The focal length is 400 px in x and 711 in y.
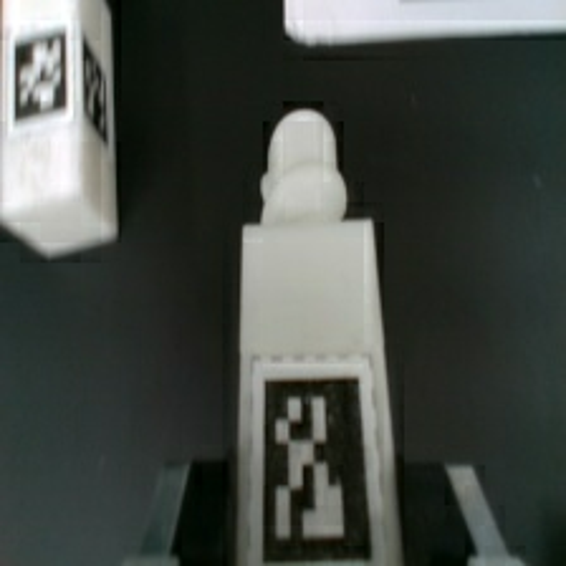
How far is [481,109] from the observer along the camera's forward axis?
0.573ft

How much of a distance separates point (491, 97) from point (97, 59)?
0.169 metres

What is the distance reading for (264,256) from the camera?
0.084 m

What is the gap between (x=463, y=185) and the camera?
17.0 cm

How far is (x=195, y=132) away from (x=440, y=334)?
0.115 metres

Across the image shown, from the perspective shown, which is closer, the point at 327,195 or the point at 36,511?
the point at 327,195

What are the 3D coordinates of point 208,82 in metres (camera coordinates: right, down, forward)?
(-0.036, -0.050, 0.181)

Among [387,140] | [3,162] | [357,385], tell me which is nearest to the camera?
[357,385]

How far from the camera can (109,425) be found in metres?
0.162

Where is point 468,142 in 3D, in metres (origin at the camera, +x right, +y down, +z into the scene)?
(0.078, -0.033, 0.173)

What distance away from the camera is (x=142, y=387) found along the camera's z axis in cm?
16.4

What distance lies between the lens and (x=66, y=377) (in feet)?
0.542

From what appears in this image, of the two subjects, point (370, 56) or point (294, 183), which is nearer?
point (294, 183)

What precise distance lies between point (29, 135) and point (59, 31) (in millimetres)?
25

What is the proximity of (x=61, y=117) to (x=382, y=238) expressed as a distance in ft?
0.419

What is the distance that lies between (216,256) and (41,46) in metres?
0.079

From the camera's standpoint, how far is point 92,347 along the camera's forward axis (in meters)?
0.167

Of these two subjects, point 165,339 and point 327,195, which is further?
point 165,339

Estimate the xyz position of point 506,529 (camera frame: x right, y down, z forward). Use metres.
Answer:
(0.083, 0.054, 0.152)

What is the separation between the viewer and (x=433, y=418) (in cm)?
15.8

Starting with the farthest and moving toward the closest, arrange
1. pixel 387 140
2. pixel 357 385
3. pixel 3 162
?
pixel 387 140, pixel 3 162, pixel 357 385

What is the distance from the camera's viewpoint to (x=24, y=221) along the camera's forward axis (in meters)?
0.148

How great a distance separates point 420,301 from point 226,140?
3.63 inches
